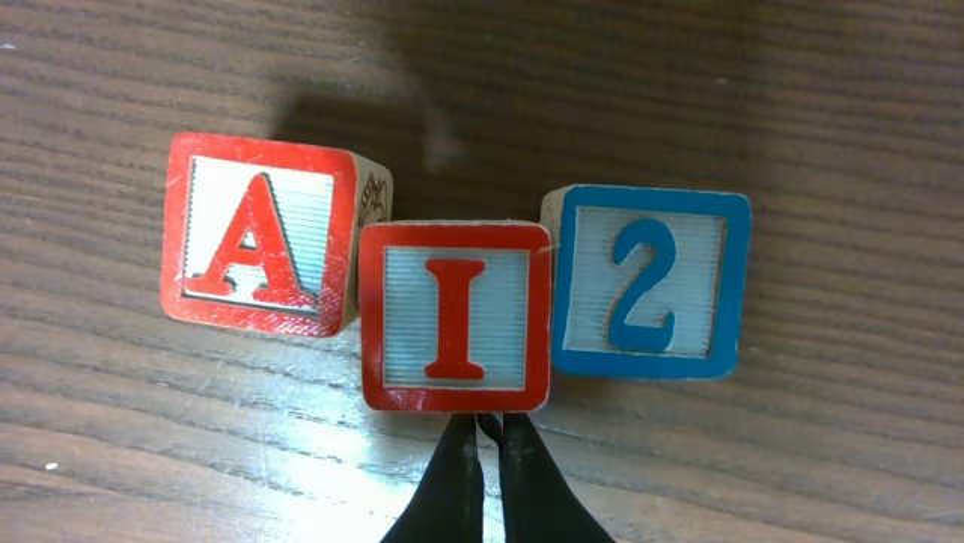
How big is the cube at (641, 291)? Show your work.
True span ≈ 3.0 cm
Edge pixels: (637, 377), (648, 189)
Span in pixels = √((648 - 637)² + (377 - 189)²) = 188 px
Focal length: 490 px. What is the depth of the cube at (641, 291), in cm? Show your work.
Depth = focal length · true span / span in pixels = 490 · 3.0 / 188 = 7.8 cm
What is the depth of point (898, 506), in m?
0.11
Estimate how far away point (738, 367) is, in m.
0.11
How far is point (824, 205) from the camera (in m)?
0.10
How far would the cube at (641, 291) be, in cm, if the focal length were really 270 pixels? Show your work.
Depth = focal length · true span / span in pixels = 270 · 3.0 / 188 = 4.3 cm
